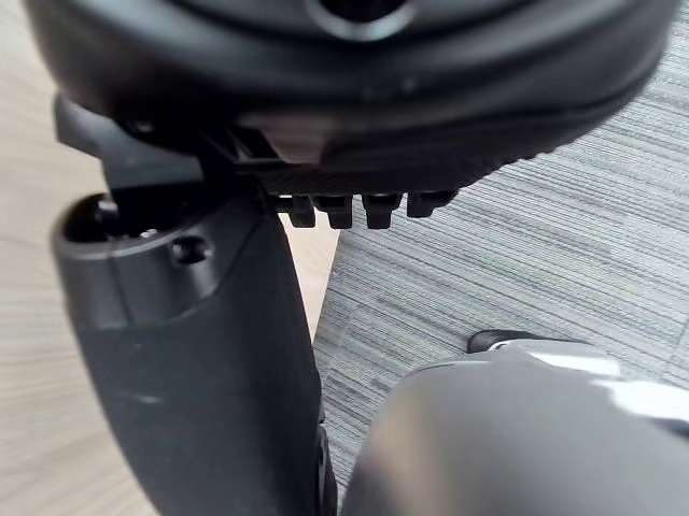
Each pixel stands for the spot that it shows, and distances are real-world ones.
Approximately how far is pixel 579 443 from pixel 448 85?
0.130 m

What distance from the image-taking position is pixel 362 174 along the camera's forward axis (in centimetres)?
7.2

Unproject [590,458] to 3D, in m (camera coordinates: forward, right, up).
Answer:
(0.104, 0.079, -0.065)

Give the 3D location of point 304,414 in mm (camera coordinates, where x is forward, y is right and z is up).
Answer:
(71, -10, -33)

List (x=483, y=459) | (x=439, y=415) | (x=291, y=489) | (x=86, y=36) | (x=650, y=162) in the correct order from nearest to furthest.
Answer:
(x=86, y=36), (x=291, y=489), (x=483, y=459), (x=439, y=415), (x=650, y=162)

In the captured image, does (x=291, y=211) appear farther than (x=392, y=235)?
No

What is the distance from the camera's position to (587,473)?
9.6cm

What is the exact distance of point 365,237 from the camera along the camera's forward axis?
620 mm

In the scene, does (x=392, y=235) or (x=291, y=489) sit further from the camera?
(x=392, y=235)

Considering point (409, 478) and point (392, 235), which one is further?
point (392, 235)

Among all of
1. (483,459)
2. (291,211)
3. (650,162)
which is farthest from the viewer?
(650,162)

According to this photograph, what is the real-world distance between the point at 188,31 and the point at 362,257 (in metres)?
0.579

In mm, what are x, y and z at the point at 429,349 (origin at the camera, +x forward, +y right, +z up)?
(571, 140, -156)

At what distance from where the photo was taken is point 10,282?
0.693 ft

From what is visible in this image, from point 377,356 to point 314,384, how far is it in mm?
534

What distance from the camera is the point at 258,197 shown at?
6.2 cm

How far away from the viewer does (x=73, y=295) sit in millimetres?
49

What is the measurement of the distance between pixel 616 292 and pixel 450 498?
0.540 metres

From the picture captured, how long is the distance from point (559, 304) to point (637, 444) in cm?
46.2

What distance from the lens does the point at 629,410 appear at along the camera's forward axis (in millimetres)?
188

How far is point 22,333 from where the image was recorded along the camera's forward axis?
0.225 meters

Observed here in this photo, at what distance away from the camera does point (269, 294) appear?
62 millimetres

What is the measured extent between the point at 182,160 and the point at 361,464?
0.144 metres
